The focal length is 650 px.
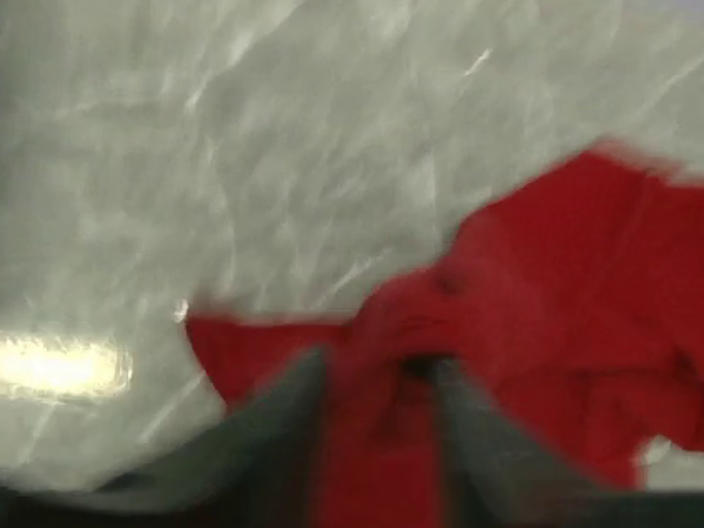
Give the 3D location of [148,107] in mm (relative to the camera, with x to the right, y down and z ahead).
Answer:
(-107, -83, 358)

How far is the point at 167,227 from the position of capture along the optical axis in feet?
1.142

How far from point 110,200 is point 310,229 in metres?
0.105

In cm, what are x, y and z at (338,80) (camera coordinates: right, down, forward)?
(-0.7, -11.0, 39.8)

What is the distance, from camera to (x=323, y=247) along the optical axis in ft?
1.224

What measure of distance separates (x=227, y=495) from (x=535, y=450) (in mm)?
41

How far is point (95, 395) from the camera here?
32.0 centimetres

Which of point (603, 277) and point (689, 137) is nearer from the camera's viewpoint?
point (603, 277)

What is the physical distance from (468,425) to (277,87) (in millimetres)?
319

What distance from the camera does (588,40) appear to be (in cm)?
47.2

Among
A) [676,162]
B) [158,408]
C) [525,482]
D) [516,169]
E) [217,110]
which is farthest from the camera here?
[676,162]

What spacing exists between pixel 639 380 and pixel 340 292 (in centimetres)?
20.6

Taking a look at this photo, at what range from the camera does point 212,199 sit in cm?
35.8

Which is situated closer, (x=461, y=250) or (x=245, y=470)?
(x=245, y=470)

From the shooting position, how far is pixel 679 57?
50.1cm

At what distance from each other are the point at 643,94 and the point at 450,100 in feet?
0.552

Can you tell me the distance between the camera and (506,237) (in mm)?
399

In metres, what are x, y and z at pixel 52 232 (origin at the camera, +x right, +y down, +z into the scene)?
(-0.146, -0.015, 0.330)

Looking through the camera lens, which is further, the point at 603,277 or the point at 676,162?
the point at 676,162

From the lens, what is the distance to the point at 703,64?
508 mm

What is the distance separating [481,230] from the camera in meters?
0.401

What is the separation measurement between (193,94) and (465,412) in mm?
307

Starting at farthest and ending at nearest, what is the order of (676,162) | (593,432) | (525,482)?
(676,162), (593,432), (525,482)
